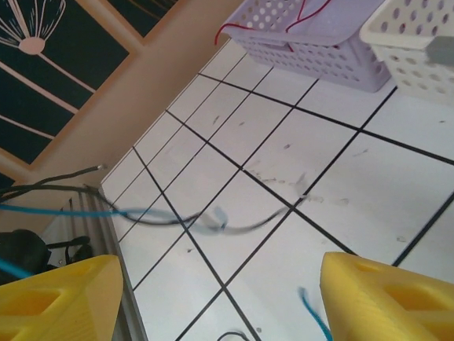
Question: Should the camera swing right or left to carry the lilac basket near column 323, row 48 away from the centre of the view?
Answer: Left

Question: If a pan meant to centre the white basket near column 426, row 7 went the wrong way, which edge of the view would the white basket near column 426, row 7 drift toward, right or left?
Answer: Right

